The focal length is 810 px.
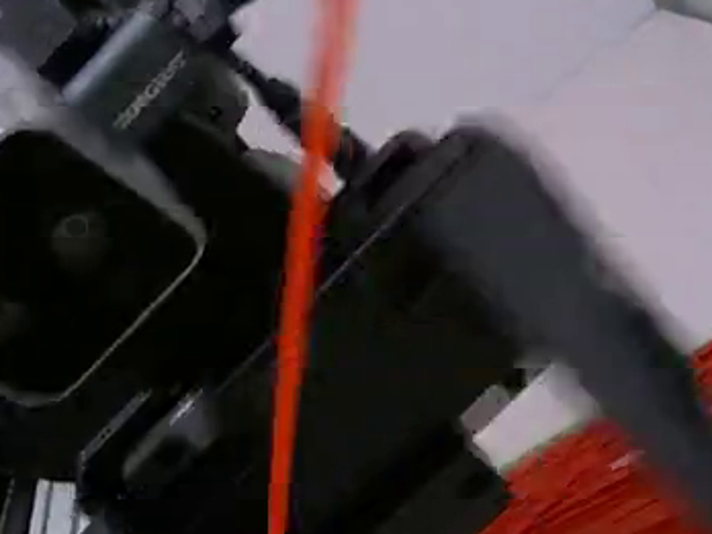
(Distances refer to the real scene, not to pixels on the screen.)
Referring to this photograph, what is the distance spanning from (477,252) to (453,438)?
1.95 inches

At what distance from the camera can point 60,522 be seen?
70.0 centimetres

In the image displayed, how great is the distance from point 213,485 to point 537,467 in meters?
0.381

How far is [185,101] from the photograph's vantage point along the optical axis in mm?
124

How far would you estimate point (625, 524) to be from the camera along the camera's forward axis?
44.3 centimetres

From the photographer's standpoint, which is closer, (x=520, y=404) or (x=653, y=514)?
(x=653, y=514)

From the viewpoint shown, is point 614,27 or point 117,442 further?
point 614,27

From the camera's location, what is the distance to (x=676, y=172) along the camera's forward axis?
0.654 m

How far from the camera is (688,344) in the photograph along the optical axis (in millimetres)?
521

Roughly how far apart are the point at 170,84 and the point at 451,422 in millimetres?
89

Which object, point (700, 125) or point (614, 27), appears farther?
point (614, 27)

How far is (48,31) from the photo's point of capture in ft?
0.379

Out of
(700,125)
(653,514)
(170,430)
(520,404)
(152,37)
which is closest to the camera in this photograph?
(152,37)

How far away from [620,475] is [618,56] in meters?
0.505

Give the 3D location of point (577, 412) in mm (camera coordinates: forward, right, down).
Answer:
(524, 140, 93)

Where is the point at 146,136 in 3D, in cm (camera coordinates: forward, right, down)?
(12.4, -3.3, -2.0)

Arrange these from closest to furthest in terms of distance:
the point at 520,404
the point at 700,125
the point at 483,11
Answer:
1. the point at 520,404
2. the point at 700,125
3. the point at 483,11

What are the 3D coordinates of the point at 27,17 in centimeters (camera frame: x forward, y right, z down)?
(11.9, -5.0, -3.8)

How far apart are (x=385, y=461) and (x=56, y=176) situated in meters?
0.088

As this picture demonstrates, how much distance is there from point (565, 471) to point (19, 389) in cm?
41.5

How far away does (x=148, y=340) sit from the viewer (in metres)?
0.153

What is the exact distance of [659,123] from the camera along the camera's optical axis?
28.13 inches

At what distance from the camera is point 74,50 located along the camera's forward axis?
115 mm
